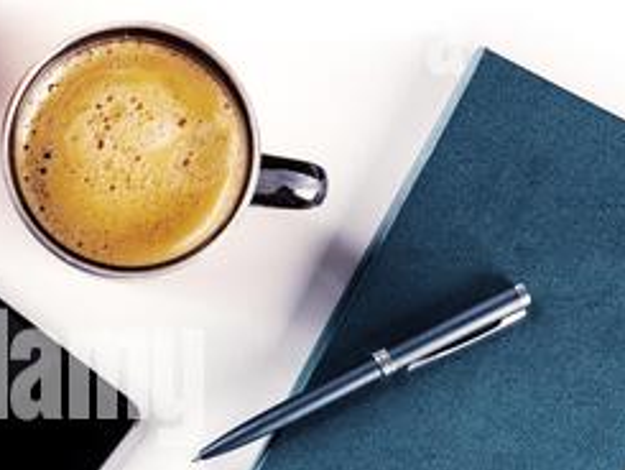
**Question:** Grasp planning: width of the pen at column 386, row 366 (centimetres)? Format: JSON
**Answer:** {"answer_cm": 1.0}

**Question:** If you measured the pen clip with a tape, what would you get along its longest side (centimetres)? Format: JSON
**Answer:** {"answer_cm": 4.9}

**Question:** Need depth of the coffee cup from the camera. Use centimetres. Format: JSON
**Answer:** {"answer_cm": 69.0}

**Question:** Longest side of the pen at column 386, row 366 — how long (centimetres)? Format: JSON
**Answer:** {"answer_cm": 13.8}

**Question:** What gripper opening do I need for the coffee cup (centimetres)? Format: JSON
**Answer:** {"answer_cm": 8.9}

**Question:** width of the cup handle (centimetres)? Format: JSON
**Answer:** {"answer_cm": 1.7}

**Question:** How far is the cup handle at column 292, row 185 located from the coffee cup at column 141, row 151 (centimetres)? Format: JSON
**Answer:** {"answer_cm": 5.7}

